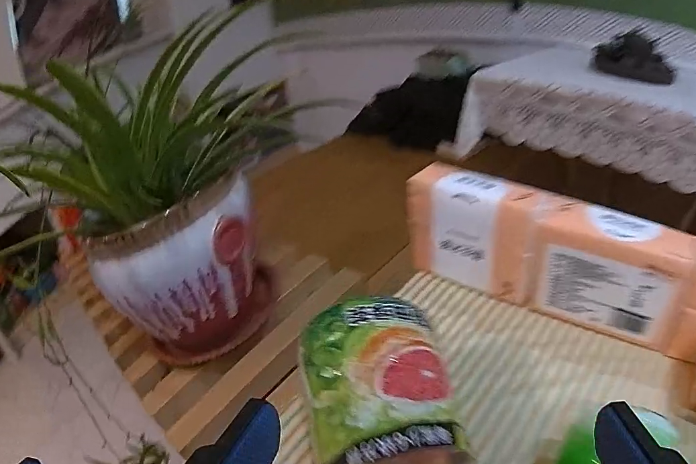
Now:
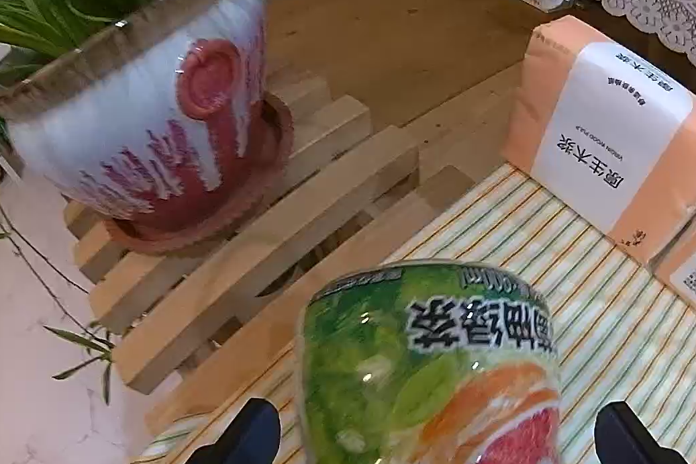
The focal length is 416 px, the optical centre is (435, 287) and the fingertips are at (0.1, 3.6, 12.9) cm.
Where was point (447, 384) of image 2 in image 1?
[367, 335]
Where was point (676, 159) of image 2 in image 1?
[504, 226]
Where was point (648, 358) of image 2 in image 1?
[535, 356]
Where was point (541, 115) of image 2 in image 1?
[427, 232]
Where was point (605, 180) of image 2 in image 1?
[473, 258]
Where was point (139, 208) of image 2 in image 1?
[186, 327]
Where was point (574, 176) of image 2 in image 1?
[457, 263]
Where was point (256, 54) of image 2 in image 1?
[251, 227]
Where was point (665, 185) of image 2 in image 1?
[507, 246]
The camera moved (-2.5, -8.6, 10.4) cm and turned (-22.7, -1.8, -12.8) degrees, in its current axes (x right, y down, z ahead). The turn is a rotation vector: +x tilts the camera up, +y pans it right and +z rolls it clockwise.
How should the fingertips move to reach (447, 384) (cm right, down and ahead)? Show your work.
In image 1: (367, 335)
Lens distortion: small
With the camera's turn undone = (367, 335) rotated by (22.7, 1.8, 12.8) degrees = (388, 153)
Parallax in y = 153 - 384 = -231 px
Pixels from centre = 153 - 287 = -134 px
Depth = (focal length * move down - pixels from centre * move ahead) / parallax = (416 * (-8.6) - (-134) * 10.4) / (-231) = (-3577.6 - (-1393.6)) / (-231) = -2184 / (-231) = 9.5 cm
Right of the camera = (x - centre x) * depth / focal length = (447 - 435) * 9.5 / 416 = 0.3 cm
Down from the camera = (y - centre y) * depth / focal length = (384 - 287) * 9.5 / 416 = 2.2 cm
Offset = (right, down, depth) - fingertips = (0.3, 2.2, 9.5) - (0.1, 3.6, 12.9) = (0.2, -1.4, -3.4) cm
Between the fingers? no
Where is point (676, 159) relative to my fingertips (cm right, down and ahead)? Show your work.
In image 1: (504, 226)
Lens distortion: too large to triangulate
Depth by eye ~ 15.5 cm
Right of the camera ~ 10.6 cm
Down from the camera ~ -5.7 cm
Offset = (right, down, depth) - fingertips = (10.6, -5.7, 15.5) - (0.1, 3.6, 12.9) = (10.5, -9.3, 2.6) cm
Between the fingers? no
